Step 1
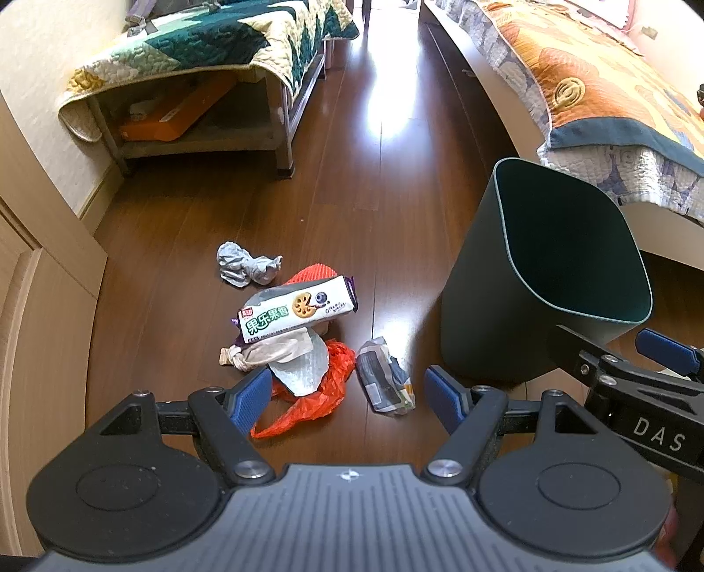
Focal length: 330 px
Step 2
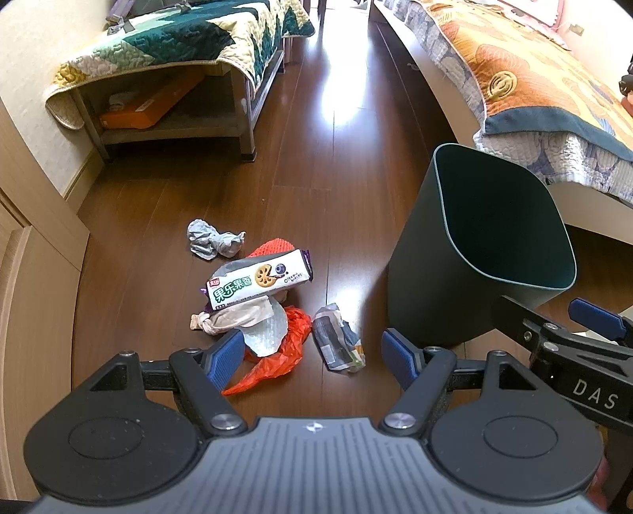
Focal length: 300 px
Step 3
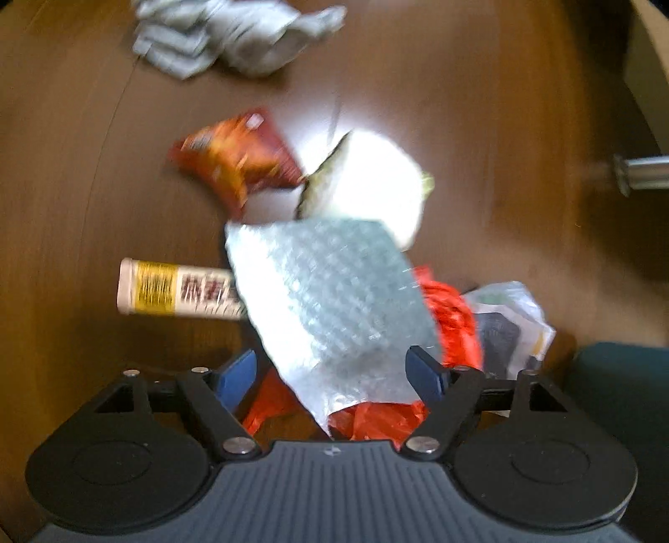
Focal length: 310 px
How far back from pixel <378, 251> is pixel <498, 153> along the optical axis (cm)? Around 6.3 cm.
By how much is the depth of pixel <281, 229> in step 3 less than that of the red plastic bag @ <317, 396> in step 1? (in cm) 23.7 cm.
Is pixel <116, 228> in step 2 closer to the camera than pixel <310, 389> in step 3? No.
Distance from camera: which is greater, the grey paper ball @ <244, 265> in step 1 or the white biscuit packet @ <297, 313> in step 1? The grey paper ball.
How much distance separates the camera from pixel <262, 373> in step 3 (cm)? Around 18.8 cm.
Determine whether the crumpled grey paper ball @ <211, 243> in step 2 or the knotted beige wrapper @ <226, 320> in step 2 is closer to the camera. The knotted beige wrapper.
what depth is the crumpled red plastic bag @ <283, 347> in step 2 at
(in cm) Around 42.6 cm.
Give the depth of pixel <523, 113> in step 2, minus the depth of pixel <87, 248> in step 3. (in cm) 17.3 cm.
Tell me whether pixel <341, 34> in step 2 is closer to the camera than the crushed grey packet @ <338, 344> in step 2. No.
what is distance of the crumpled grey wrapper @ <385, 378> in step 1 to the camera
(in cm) Around 45.1 cm.
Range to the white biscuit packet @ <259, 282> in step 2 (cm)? Around 44.4 cm.
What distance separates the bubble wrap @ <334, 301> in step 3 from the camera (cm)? Around 17.4 cm.
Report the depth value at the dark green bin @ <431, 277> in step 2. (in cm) Around 32.6 cm.
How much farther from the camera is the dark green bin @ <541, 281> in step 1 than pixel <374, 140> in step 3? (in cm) 29.3 cm.
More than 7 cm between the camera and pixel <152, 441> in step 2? No.
